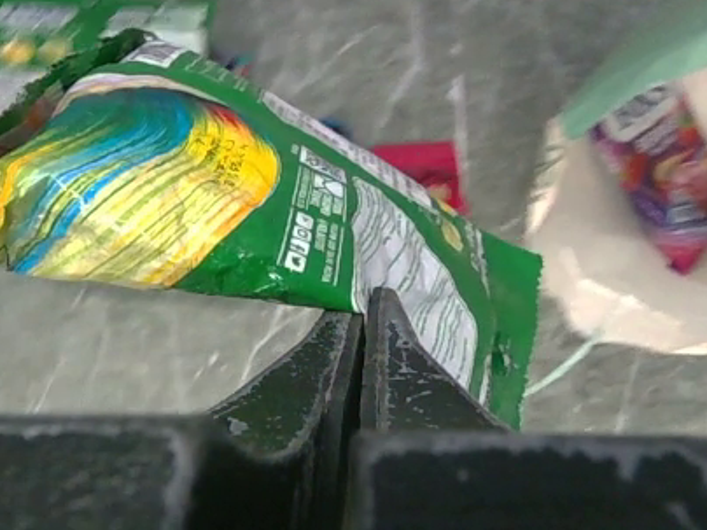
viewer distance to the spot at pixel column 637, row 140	50.0 cm.
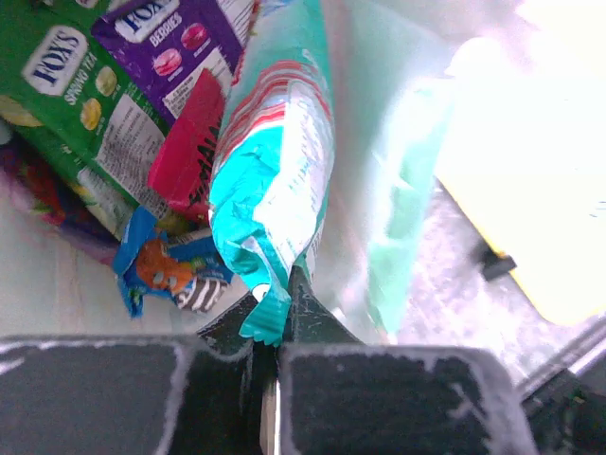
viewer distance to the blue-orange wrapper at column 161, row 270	21.6 cm.
